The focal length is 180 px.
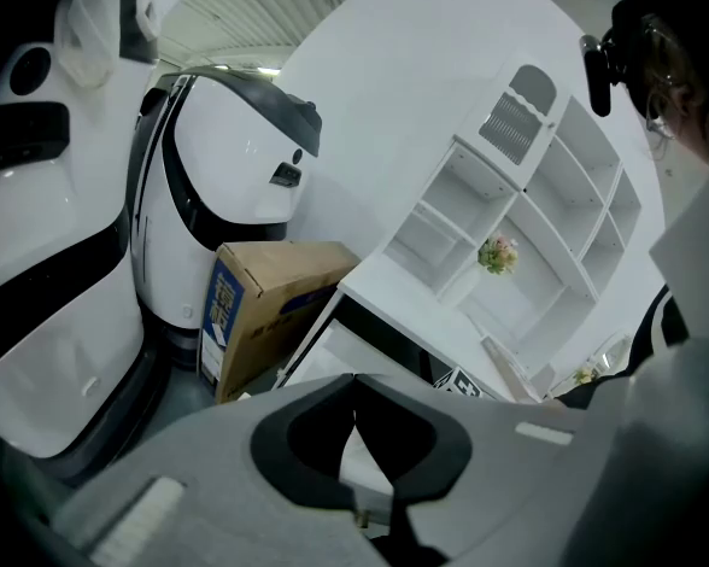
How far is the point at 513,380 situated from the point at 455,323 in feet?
0.836

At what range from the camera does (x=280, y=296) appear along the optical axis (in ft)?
1.261

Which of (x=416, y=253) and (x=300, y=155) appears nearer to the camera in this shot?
(x=300, y=155)

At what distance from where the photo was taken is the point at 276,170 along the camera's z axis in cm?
48.3

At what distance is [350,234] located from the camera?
0.941m

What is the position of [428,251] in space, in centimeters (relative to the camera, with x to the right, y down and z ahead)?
(37.0, -16.1, 86.6)

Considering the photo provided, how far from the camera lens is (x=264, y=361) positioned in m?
0.624

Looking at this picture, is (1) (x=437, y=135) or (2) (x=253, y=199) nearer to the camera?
(2) (x=253, y=199)

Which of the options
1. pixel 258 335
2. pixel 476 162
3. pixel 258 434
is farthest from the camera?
pixel 476 162

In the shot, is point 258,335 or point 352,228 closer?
point 258,335

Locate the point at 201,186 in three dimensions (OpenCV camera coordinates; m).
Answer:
(-0.390, -0.251, 0.355)

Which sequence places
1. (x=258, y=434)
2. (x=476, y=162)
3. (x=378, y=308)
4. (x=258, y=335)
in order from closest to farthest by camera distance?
(x=258, y=434), (x=378, y=308), (x=258, y=335), (x=476, y=162)

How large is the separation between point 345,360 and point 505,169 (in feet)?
2.623

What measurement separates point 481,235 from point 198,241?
926mm

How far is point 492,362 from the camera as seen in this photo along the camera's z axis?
1.570 feet

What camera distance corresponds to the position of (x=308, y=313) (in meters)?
0.632

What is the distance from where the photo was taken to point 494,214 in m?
0.564

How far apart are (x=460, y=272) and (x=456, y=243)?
253 mm

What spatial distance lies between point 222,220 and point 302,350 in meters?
0.420

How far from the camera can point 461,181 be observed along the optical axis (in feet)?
2.349

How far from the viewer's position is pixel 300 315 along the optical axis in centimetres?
58.6

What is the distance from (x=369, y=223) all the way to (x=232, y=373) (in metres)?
0.856

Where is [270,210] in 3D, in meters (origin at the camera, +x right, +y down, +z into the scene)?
(-0.294, -0.258, 0.584)
